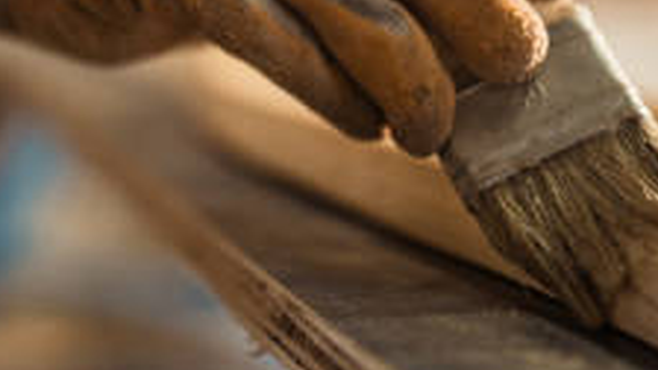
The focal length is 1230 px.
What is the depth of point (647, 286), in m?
0.31
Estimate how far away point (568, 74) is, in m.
0.34
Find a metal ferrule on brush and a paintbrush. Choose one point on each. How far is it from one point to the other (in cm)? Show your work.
Metal ferrule on brush: pixel (539, 110), depth ≈ 33.2 cm
Paintbrush: pixel (580, 171), depth ≈ 32.1 cm
Gap in the image plane ≈ 1.8 cm
Depth gap = 33.2 - 32.1 = 1.1 cm
Distance = sqrt(gap in the image plane^2 + depth gap^2) = sqrt(1.8^2 + 1.1^2) = 2.1 cm
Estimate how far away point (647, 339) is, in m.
0.31
